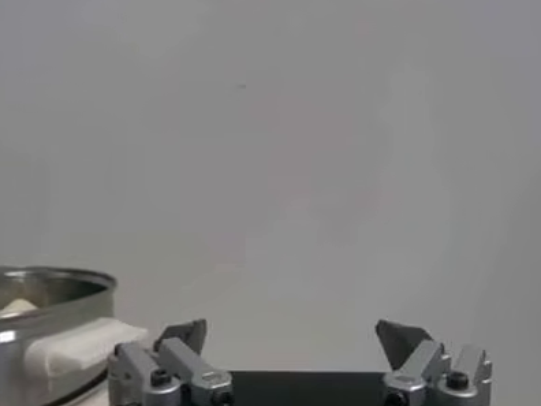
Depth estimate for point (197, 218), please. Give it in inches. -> Approximately 25.8 inches.
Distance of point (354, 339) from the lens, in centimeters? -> Around 58.3 centimeters.
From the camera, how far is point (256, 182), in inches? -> 24.7 inches, roughly.
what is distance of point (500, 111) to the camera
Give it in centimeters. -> Estimated at 53.2 centimeters.
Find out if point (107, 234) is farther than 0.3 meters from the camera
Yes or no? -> yes
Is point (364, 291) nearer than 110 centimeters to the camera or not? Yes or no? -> yes
